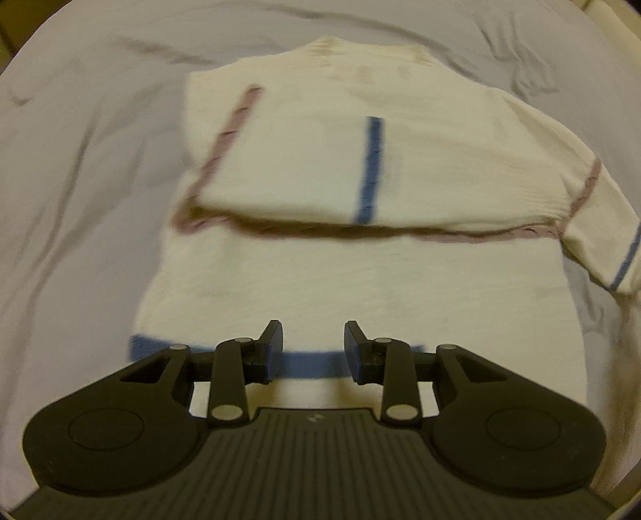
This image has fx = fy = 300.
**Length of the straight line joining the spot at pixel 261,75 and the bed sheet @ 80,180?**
about 23.0 centimetres

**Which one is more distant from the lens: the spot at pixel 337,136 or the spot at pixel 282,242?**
the spot at pixel 337,136

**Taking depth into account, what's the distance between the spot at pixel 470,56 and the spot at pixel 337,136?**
about 30.1 centimetres

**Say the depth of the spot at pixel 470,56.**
about 33.5 centimetres

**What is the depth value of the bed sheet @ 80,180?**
about 23.5 centimetres

